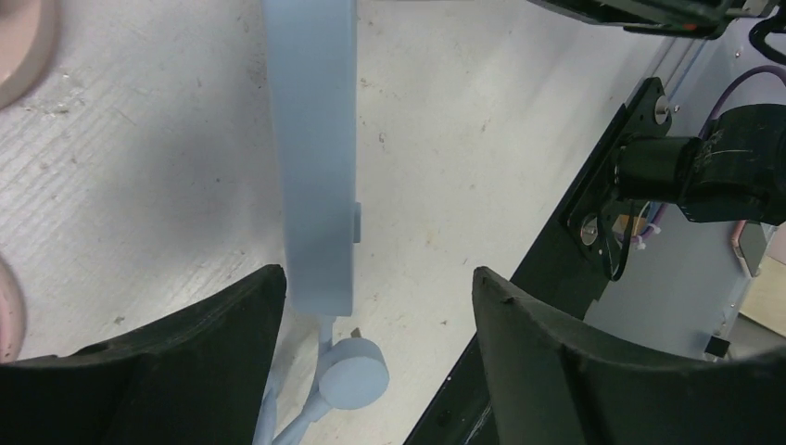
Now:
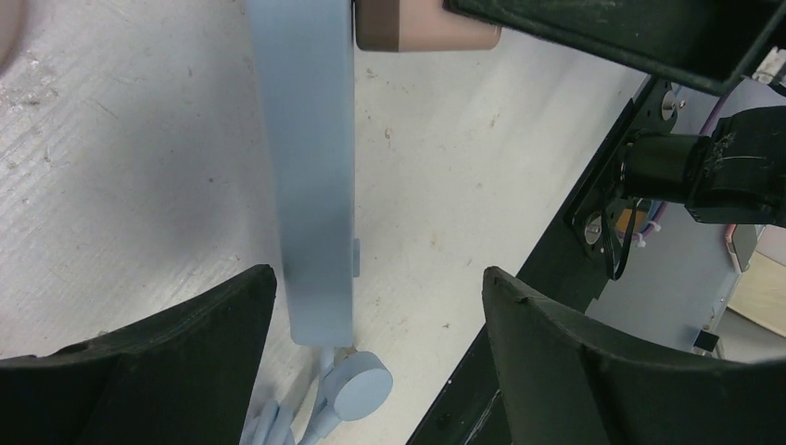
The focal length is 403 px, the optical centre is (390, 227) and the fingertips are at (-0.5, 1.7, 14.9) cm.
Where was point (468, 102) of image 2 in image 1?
[458, 108]
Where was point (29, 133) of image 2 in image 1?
[59, 137]
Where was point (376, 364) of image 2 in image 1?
[371, 354]
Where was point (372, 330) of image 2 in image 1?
[370, 324]
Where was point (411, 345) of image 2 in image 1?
[409, 340]
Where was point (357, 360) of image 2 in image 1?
[354, 349]
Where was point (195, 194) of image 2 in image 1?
[203, 192]
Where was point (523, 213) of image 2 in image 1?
[517, 214]
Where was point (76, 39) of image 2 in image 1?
[100, 56]
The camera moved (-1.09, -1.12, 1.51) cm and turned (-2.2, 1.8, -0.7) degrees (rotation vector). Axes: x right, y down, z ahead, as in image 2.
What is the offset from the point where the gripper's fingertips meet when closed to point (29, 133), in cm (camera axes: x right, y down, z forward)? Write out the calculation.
Match in image 1: (59, 137)
Lens distortion: small
With the camera's turn undone = (59, 137) rotated by (2.2, -1.8, 0.7) degrees = (35, 114)
Shift in y = 114 - 133 = -19 px
Pixels from centre = 114 - 227 = -113 px
Depth = (focal length * move down - pixels from centre * move ahead) / shift = (403 * (-1.12) - (-113) * 1.51) / (-19) = (-451.36 - (-170.63)) / (-19) = -280.73 / (-19) = 14.8 cm
Right of the camera ~ -13.5 cm
Down from the camera ~ -3.5 cm
Offset = (right, down, depth) - fingertips = (-13.5, -3.5, 14.8) - (-0.5, 1.7, 14.9) = (-13.0, -5.2, -0.1) cm
Between the fingers? no
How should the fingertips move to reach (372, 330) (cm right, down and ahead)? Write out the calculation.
Match in image 1: (370, 324)
Lens distortion: small
With the camera's turn undone = (370, 324) rotated by (2.2, -1.8, 0.7) degrees = (356, 308)
Shift in y = 308 - 330 = -22 px
Pixels from centre = 308 - 227 = 81 px
Depth = (focal length * move down - pixels from centre * move ahead) / shift = (403 * (-1.12) - 81 * 1.51) / (-22) = (-451.36 - 122.31) / (-22) = -573.67 / (-22) = 26.1 cm
Right of the camera = (x - centre x) * depth / focal length = (372 - 390) * 26.1 / 403 = -1.2 cm
Down from the camera = (y - centre y) * depth / focal length = (330 - 227) * 26.1 / 403 = 6.7 cm
Offset = (right, down, depth) - fingertips = (-1.2, 6.7, 26.1) - (-0.5, 1.7, 14.9) = (-0.7, 5.0, 11.2) cm
Between the fingers? no
